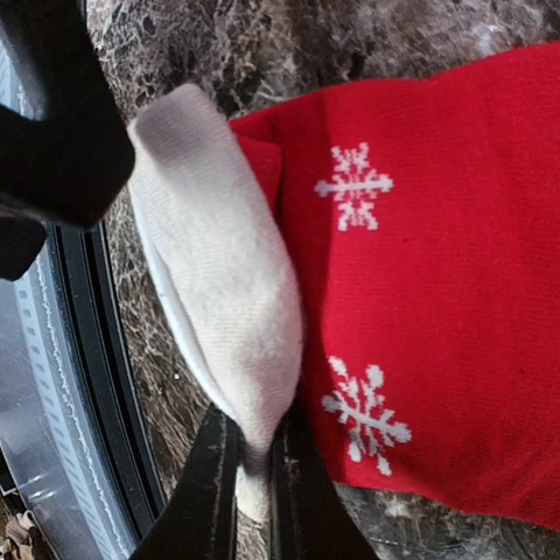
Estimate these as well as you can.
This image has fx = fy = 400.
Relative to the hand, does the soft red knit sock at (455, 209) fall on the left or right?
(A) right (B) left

(A) right

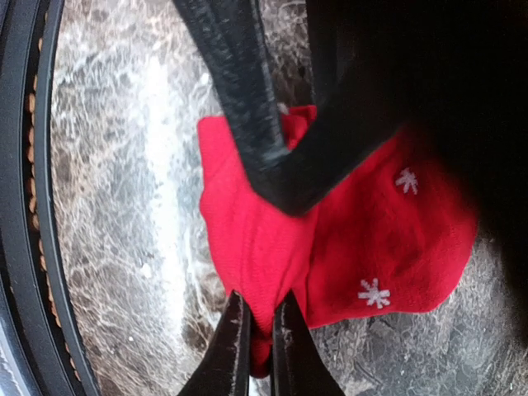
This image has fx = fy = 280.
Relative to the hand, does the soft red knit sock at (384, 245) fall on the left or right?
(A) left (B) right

(B) right

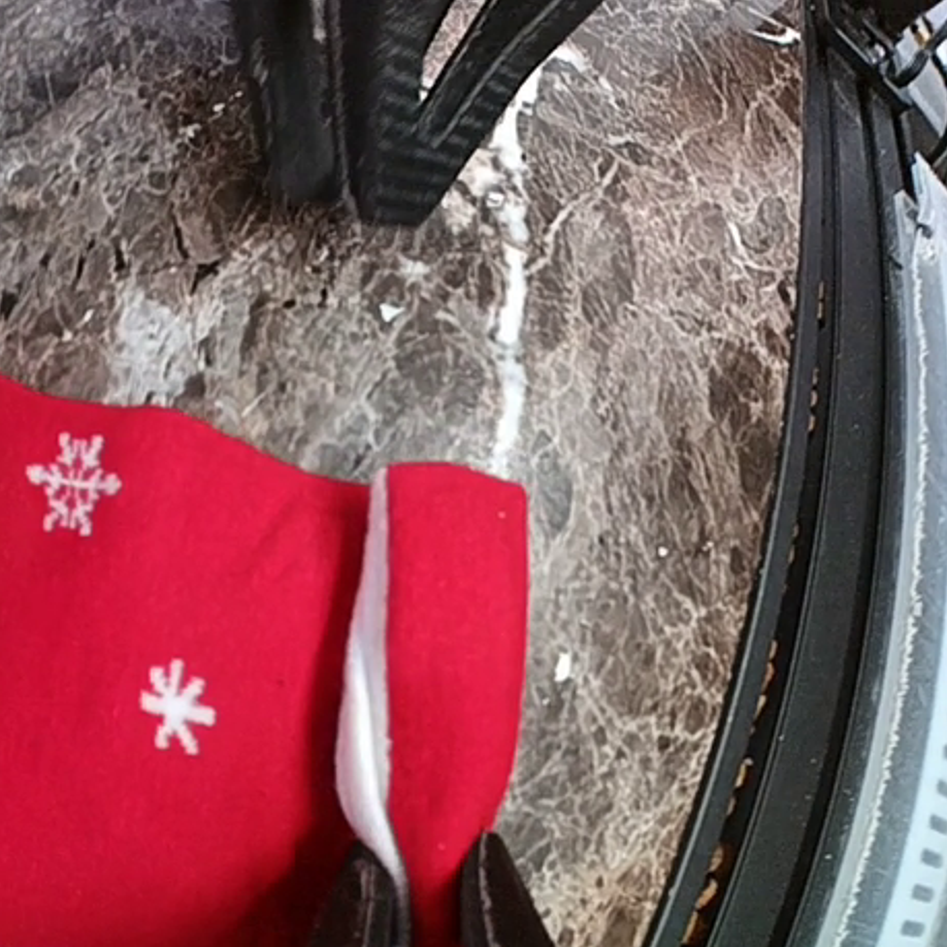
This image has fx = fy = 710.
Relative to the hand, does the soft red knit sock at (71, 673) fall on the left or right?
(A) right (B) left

(B) left

